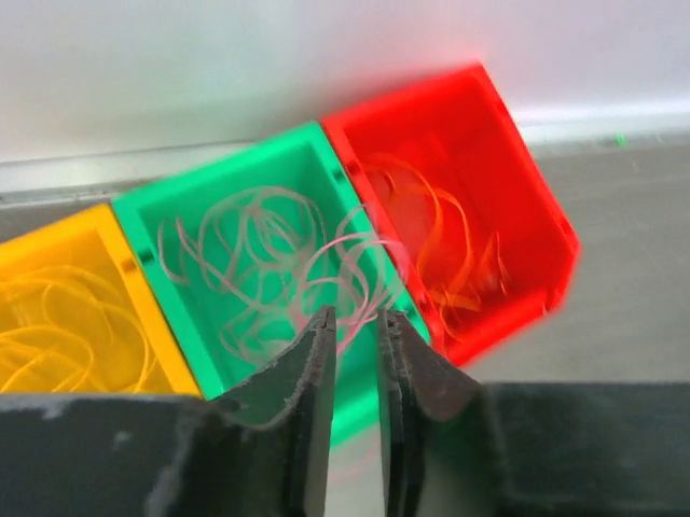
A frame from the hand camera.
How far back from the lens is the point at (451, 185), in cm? 35.6
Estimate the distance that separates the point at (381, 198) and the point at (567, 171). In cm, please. 17.8
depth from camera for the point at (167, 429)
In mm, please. 33
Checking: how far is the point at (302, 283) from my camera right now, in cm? 31.9
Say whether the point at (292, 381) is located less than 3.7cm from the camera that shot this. no
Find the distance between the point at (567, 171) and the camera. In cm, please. 39.4
